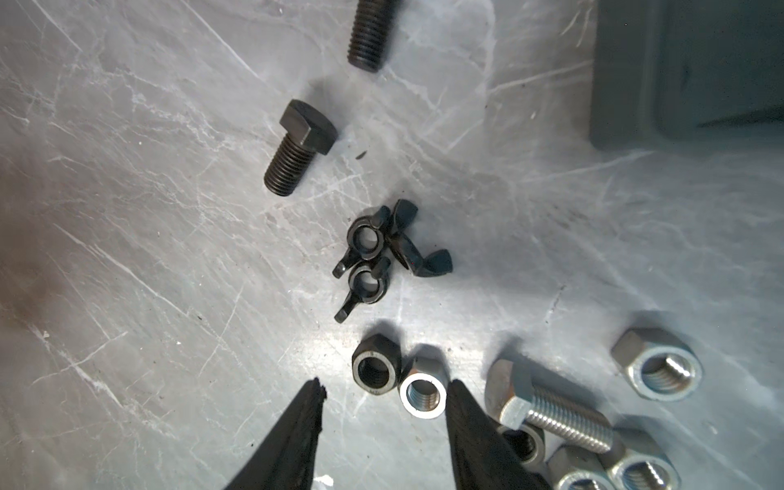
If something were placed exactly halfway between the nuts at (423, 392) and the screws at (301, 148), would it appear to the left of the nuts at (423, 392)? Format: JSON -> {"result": "yes"}
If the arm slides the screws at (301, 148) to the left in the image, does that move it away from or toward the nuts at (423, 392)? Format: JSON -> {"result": "away from"}
